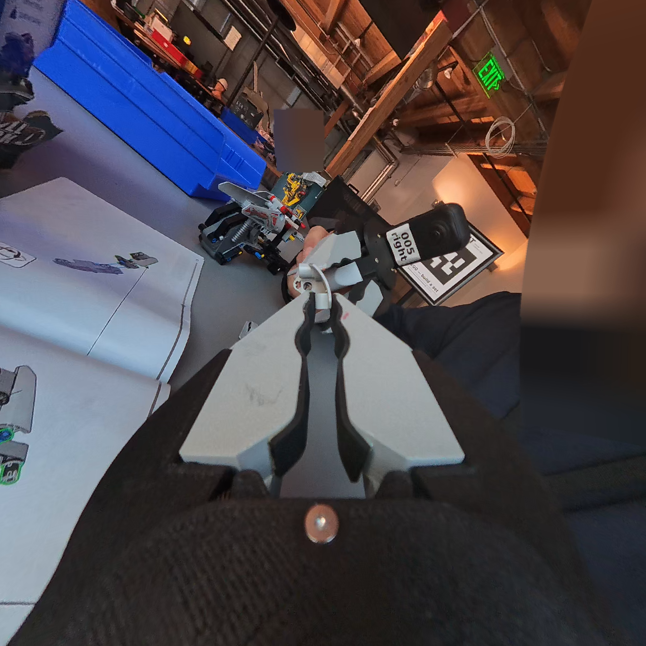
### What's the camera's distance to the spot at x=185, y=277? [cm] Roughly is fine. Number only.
26

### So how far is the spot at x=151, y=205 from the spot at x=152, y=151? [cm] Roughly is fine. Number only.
15

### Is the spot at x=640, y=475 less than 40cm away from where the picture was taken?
yes

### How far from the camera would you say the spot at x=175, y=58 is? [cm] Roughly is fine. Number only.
370

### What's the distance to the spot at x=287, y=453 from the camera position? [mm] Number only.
72

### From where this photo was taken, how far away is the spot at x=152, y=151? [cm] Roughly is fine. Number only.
41

